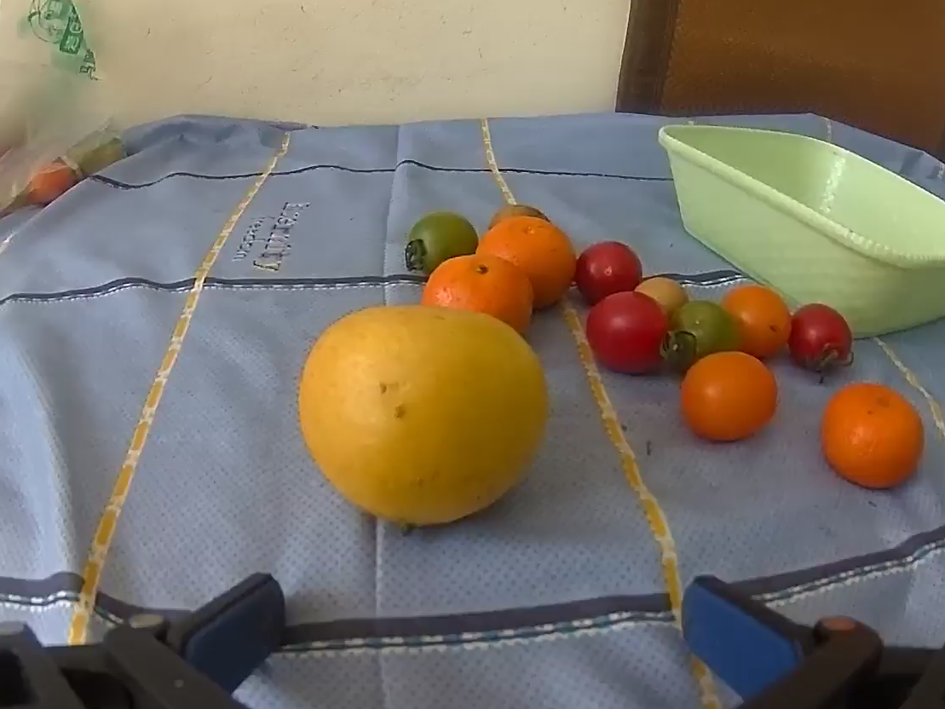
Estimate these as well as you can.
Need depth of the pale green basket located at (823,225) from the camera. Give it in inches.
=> About 8.8 inches.
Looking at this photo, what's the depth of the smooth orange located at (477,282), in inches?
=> Close to 8.2 inches.
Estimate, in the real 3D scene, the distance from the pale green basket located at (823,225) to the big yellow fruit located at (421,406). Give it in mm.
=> It comes to 192 millimetres.
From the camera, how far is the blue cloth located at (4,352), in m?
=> It's about 0.209 metres away.
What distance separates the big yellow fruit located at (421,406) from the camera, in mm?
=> It's roughly 133 millimetres from the lens.
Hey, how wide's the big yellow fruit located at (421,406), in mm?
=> I'd estimate 58 millimetres.
